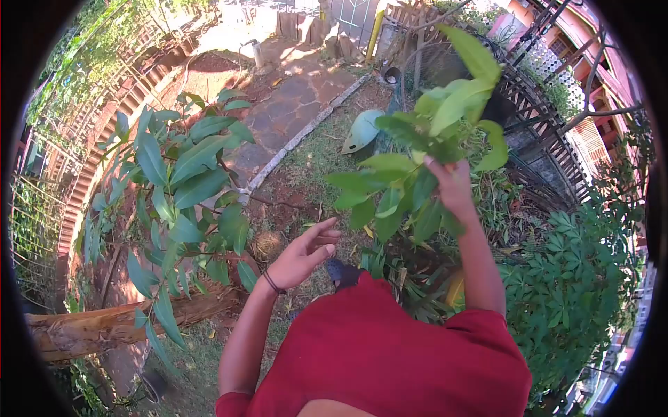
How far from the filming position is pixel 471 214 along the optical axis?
32.8cm

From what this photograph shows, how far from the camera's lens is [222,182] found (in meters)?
0.400

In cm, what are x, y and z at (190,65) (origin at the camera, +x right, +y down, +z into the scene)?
(-216.6, -221.0, 200.3)

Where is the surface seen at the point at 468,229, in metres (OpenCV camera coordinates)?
(0.238, 0.026, 0.333)

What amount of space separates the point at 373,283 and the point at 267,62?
2538 millimetres

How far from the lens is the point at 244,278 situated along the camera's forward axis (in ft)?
1.635

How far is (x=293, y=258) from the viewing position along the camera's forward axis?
342 millimetres

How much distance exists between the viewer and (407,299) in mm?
1330

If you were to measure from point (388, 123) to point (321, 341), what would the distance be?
36.4 cm

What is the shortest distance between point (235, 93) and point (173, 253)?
62.0cm

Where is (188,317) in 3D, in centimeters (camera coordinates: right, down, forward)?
(-74.0, 51.1, 77.6)

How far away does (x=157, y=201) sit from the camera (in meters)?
0.348

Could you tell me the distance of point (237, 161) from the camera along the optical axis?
168.6 centimetres

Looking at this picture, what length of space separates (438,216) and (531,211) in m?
2.209

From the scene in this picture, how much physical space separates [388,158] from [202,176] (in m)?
0.425

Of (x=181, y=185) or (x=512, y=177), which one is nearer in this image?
(x=181, y=185)

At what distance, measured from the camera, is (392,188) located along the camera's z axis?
1.521 ft

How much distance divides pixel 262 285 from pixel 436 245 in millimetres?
1162

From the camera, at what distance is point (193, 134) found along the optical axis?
573 millimetres
